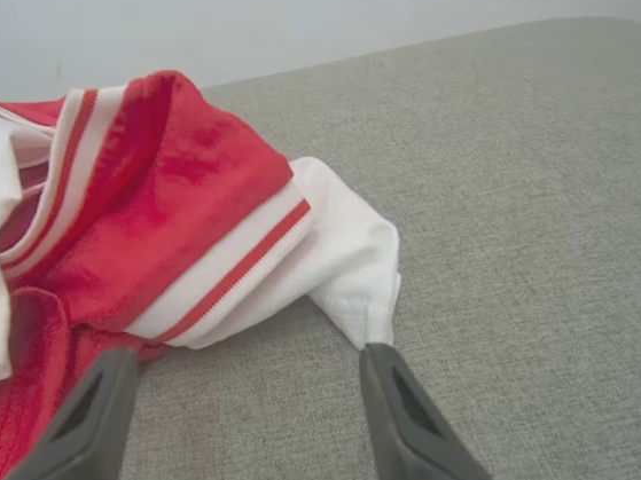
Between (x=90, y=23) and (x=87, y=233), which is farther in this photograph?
(x=90, y=23)

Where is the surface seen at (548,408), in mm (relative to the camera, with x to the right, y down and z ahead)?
(65, 48, 158)

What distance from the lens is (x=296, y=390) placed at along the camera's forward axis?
168mm

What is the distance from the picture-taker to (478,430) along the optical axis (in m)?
0.153

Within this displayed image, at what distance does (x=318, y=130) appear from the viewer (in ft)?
1.029

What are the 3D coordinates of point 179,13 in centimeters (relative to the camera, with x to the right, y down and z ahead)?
(-13.4, -21.2, 56.3)

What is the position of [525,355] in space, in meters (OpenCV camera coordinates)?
(0.062, 0.035, 0.173)

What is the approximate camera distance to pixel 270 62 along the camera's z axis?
598 millimetres

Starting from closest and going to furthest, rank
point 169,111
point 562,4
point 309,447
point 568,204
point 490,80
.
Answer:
point 309,447
point 169,111
point 568,204
point 490,80
point 562,4

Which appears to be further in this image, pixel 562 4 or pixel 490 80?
pixel 562 4

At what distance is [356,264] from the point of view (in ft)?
0.565

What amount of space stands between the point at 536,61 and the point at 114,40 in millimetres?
387

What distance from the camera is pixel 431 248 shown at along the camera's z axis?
21.6cm

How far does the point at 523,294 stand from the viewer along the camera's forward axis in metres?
0.193

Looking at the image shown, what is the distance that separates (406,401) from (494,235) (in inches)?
5.40

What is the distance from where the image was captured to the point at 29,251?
0.164 m

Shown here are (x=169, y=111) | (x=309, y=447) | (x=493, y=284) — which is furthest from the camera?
(x=493, y=284)

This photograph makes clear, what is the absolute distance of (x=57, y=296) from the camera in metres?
0.163

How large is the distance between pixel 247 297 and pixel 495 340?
0.079m

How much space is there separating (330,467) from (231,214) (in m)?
0.077

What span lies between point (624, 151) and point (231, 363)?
198mm

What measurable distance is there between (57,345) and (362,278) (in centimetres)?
9.2

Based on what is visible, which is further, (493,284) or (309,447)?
(493,284)
